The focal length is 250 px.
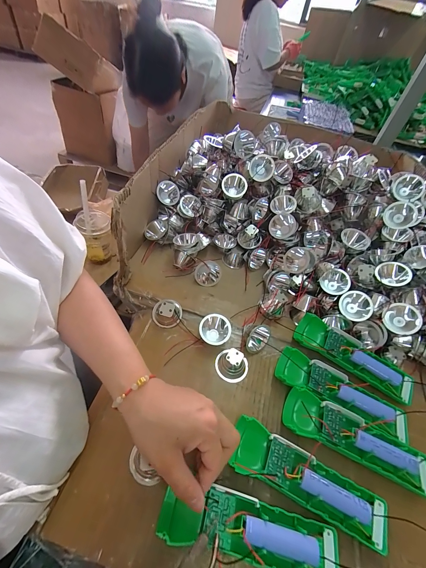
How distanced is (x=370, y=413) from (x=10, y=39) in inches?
95.57

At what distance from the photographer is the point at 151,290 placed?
38.5 cm

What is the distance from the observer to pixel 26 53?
1.514 m

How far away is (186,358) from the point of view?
34.8cm

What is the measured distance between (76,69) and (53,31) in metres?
0.115

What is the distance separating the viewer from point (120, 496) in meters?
0.254

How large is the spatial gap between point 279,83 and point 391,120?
26.32 inches

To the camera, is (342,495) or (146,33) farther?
(146,33)

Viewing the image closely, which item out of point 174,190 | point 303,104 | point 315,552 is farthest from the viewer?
point 303,104

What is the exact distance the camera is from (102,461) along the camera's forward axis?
27.2 cm

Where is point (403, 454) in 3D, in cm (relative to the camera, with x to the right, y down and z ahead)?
(19.7, 17.6, 27.3)

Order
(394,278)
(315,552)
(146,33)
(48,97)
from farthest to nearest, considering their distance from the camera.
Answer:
(48,97) > (146,33) > (394,278) > (315,552)

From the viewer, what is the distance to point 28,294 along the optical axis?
0.564 feet

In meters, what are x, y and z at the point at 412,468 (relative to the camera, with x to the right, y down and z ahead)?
(0.202, 0.185, 0.267)

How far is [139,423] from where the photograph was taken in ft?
0.724

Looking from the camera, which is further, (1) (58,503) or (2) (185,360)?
(2) (185,360)

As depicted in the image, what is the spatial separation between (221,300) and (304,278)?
0.139 m

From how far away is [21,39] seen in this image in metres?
1.424

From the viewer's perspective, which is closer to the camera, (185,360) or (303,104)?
(185,360)

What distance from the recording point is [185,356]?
34.9cm

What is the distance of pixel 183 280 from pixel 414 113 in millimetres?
1093

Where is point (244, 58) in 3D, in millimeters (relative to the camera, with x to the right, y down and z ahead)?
(119, -870, 938)

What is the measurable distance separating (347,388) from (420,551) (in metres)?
0.142
